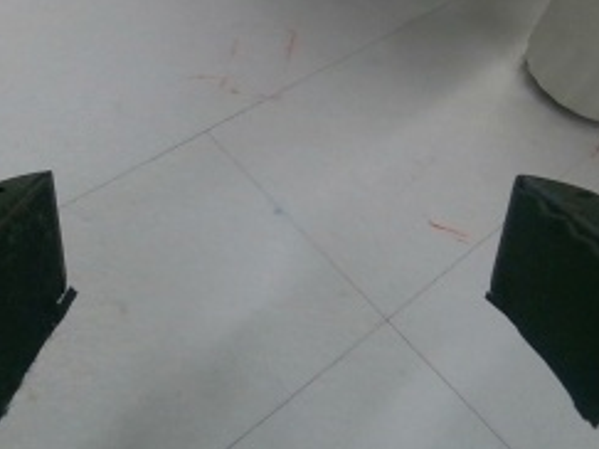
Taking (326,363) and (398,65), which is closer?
(326,363)

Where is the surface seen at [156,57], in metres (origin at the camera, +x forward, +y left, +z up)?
(0.213, 0.058, 0.067)

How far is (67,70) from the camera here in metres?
0.203

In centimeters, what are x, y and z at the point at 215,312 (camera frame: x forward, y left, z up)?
(15.7, 2.5, -2.6)

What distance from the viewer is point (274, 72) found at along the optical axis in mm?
218

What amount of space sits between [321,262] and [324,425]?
51mm

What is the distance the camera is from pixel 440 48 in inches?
9.46

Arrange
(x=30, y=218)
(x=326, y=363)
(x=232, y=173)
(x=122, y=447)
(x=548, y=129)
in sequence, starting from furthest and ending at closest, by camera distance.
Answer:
1. (x=548, y=129)
2. (x=232, y=173)
3. (x=326, y=363)
4. (x=122, y=447)
5. (x=30, y=218)

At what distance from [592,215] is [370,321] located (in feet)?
0.291

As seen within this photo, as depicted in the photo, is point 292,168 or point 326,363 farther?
point 292,168

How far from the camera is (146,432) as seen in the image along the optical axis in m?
0.134

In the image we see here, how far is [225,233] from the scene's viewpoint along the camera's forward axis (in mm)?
173

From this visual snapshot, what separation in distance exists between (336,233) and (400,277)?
25mm

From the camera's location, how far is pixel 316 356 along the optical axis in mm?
155

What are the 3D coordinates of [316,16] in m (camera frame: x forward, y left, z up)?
(0.241, -0.007, 0.091)

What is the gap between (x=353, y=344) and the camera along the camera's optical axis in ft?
0.520

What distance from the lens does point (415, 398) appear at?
0.499 ft

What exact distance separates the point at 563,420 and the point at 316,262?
0.083m

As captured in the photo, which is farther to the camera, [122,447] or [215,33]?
[215,33]

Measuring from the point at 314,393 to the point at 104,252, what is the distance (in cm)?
7.6

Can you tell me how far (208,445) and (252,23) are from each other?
0.570 feet

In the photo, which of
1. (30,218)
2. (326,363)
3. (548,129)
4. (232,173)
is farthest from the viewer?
(548,129)

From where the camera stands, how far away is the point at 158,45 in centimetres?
21.8
